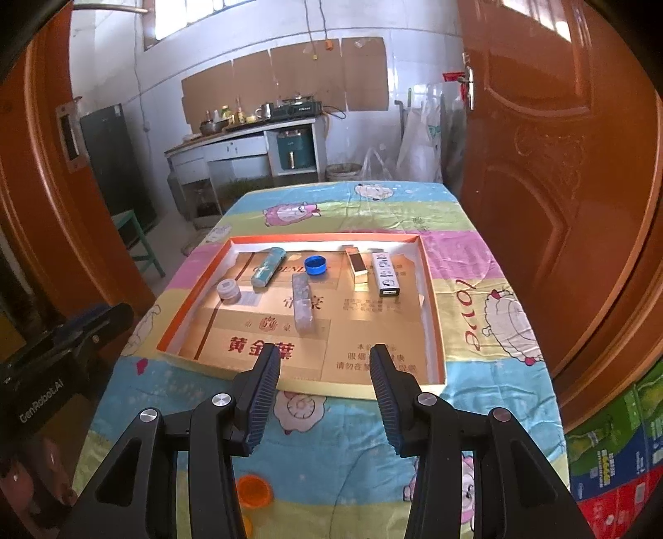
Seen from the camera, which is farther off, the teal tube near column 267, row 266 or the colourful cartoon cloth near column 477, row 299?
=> the teal tube
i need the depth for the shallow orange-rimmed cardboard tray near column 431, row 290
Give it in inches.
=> 10.4 in
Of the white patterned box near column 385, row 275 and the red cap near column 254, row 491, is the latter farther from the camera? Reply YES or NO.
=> NO
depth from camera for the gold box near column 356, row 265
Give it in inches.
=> 12.7 in
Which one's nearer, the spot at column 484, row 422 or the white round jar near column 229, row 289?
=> the spot at column 484, row 422
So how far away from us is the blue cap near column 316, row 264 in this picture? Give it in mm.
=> 357 mm
